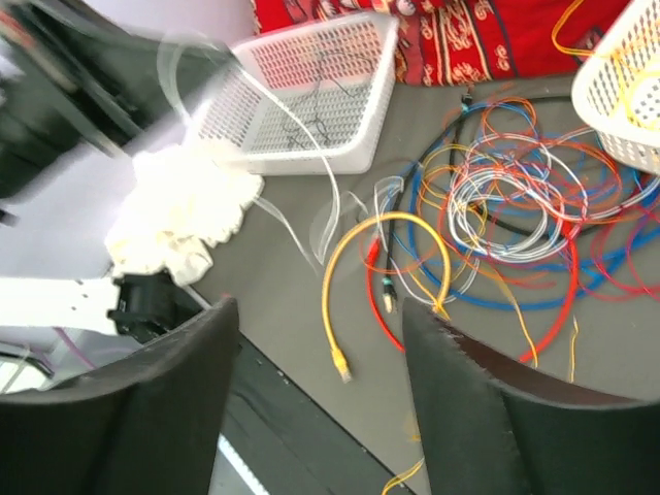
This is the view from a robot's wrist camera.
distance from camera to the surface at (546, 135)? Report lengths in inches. 19.9
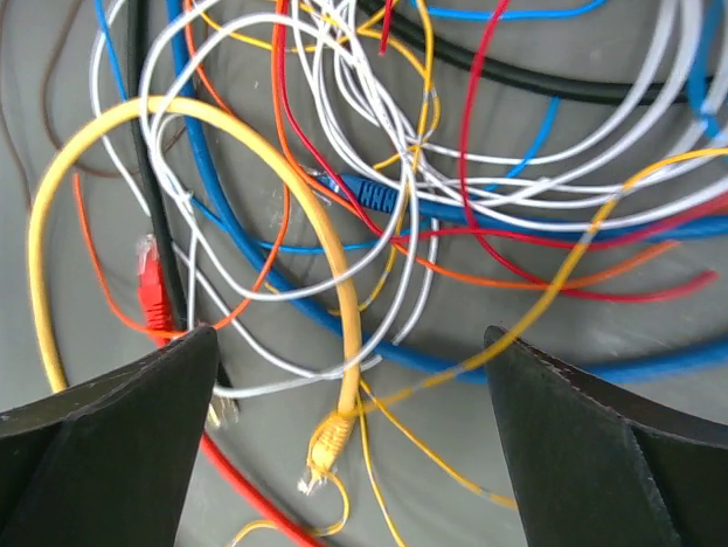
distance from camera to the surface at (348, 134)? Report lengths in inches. 6.4
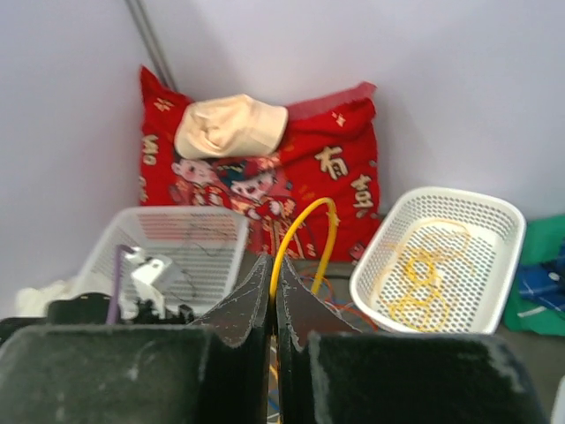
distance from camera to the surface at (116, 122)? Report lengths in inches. 33.4
